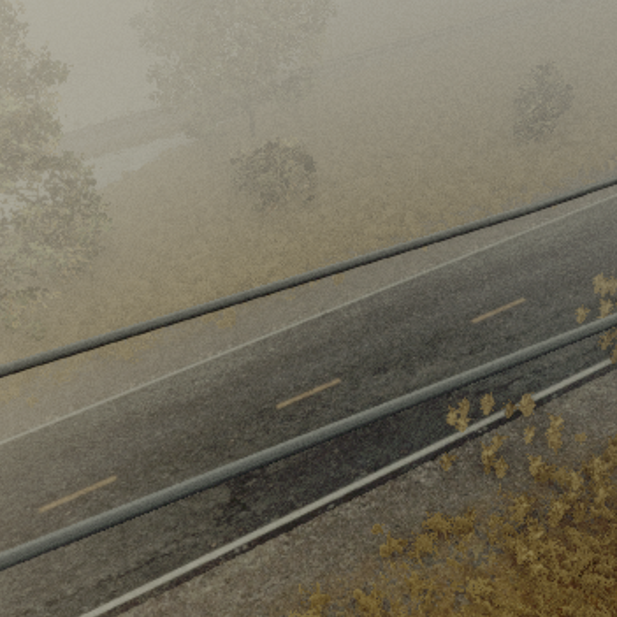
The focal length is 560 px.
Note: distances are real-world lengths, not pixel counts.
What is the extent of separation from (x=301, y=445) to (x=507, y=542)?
1268cm

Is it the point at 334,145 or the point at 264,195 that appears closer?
the point at 264,195

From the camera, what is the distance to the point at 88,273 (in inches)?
1034

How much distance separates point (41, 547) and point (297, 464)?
14.2 meters

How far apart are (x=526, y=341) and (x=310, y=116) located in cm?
2663

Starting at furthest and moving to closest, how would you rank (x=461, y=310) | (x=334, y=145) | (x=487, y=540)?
1. (x=334, y=145)
2. (x=461, y=310)
3. (x=487, y=540)

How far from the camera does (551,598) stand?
12540 mm

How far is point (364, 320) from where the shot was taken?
20.5m

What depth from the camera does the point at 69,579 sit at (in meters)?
13.6

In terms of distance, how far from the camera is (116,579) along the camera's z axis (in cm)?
1352

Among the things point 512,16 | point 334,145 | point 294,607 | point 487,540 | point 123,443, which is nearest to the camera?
point 294,607

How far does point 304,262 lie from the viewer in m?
24.3

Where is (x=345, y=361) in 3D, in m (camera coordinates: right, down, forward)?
(1.18, 1.78, 18.80)

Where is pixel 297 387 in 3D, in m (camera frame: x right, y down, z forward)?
(-0.38, 2.56, 18.05)

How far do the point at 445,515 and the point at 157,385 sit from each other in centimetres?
1039

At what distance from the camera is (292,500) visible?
14.8 metres

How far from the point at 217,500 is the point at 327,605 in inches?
159

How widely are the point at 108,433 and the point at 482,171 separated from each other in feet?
72.8

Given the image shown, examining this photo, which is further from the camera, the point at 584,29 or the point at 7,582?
the point at 584,29

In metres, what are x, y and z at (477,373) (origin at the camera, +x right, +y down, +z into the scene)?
(0.73, 0.29, 2.50)

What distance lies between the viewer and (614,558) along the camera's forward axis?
13.1 m

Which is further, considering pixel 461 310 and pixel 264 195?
pixel 264 195

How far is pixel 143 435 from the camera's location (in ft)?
56.4
